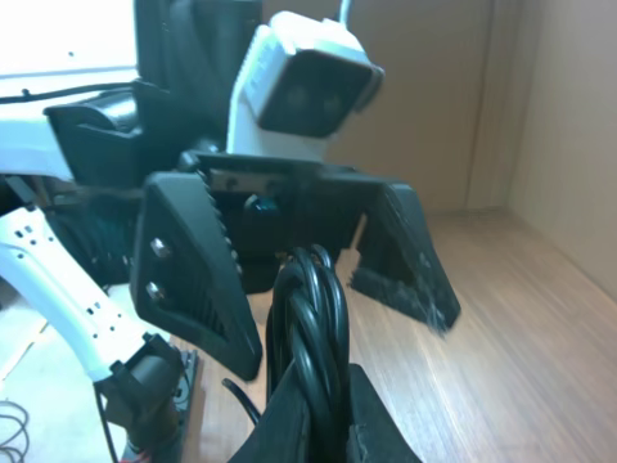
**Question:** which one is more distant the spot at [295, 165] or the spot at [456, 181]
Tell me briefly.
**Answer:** Looks like the spot at [456, 181].

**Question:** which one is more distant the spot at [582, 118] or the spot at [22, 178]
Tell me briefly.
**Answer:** Looks like the spot at [582, 118].

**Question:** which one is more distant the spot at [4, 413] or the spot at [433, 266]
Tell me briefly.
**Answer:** Looks like the spot at [4, 413].

